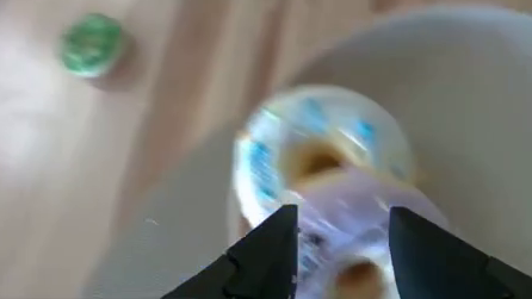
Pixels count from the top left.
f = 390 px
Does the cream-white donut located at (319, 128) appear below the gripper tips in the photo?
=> no
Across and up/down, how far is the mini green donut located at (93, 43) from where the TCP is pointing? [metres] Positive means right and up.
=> -0.166, 0.041
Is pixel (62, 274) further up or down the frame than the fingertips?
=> down
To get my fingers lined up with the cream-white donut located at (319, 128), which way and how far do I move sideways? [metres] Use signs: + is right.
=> -0.009
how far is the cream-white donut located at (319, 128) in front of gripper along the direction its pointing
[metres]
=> 0.074
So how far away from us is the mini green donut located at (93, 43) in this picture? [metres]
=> 0.269
